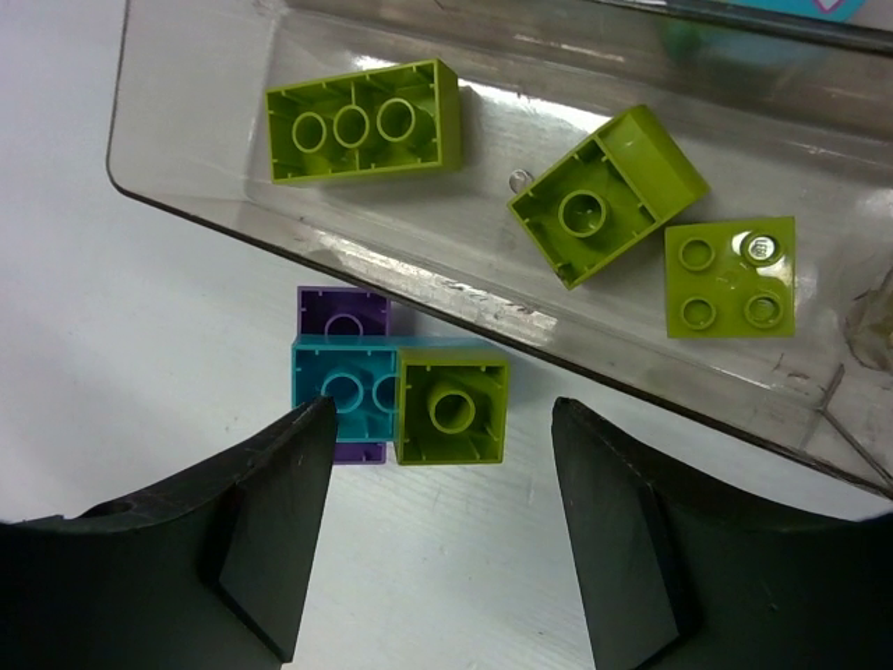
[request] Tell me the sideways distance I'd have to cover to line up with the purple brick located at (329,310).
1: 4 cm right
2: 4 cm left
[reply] 2: 4 cm left
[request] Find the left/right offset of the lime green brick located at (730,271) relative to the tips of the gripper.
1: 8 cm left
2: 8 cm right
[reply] 2: 8 cm right
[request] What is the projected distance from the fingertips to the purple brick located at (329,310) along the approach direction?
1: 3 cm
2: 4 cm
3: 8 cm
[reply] 2: 4 cm
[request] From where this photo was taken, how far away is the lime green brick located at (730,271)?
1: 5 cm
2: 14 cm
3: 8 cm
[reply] 2: 14 cm
